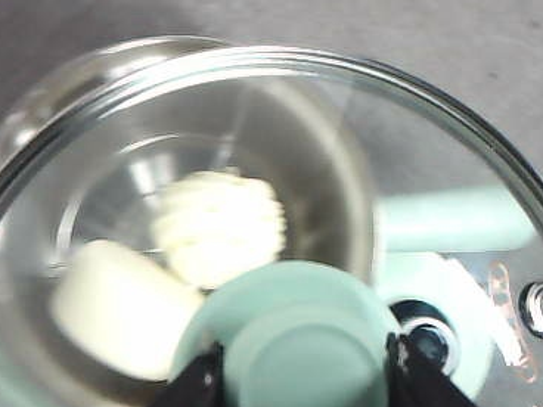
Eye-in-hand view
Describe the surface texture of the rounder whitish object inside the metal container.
It has a bumpy, ridged surface.

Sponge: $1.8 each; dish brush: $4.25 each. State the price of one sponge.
One sponge costs $1.8.

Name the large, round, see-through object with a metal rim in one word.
Lid

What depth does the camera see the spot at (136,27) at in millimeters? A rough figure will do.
about 424mm

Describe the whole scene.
A clear glass lid with a mint green knob is near the camera, above a shiny metal pot holding two whitish objects. Mint green parts, including a handle, are on the right, and the surface behind is grey.

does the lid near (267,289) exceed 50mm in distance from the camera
yes

